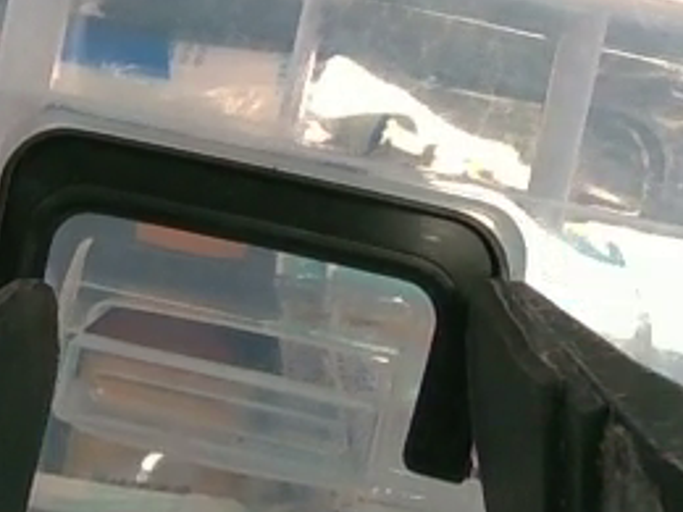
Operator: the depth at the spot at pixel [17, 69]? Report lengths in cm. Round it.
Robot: Looks like 15 cm.
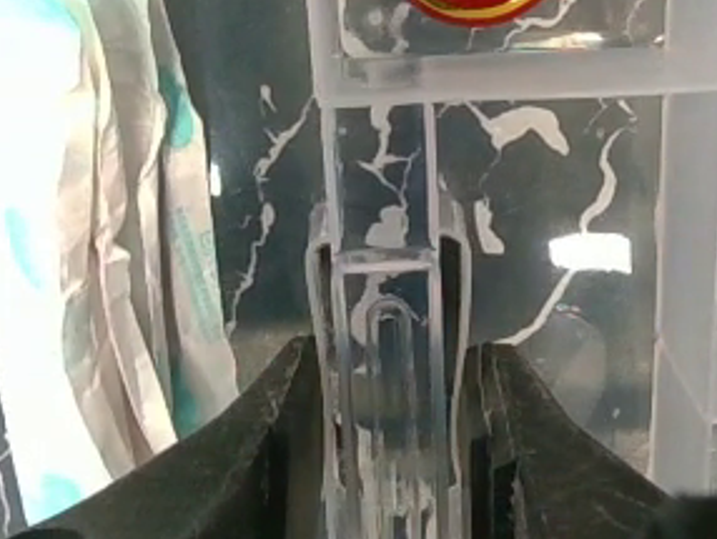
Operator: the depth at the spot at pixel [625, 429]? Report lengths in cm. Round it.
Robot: Looks like 19 cm.
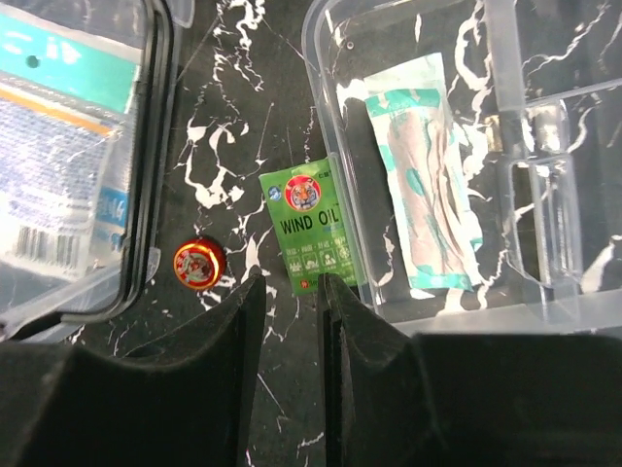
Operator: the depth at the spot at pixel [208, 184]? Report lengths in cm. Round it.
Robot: Looks like 19 cm.
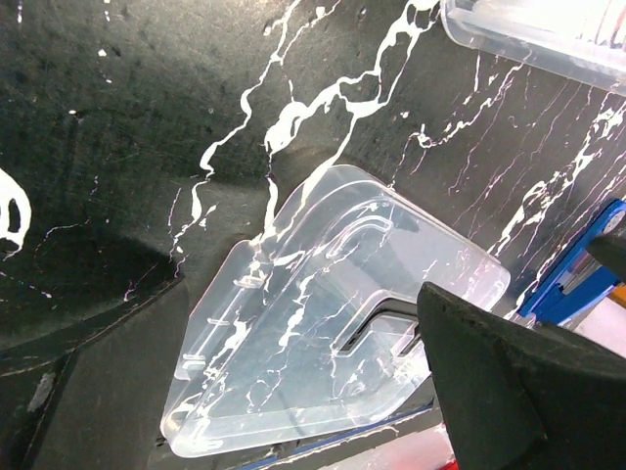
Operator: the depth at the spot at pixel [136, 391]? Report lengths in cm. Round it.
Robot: Looks like 10 cm.
